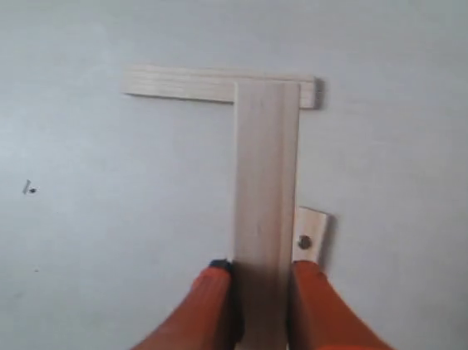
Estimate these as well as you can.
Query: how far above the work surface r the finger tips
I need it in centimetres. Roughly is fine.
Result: 10 centimetres.
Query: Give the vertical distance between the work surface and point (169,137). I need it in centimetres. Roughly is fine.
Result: 0 centimetres.
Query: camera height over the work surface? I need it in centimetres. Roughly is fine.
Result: 22 centimetres.
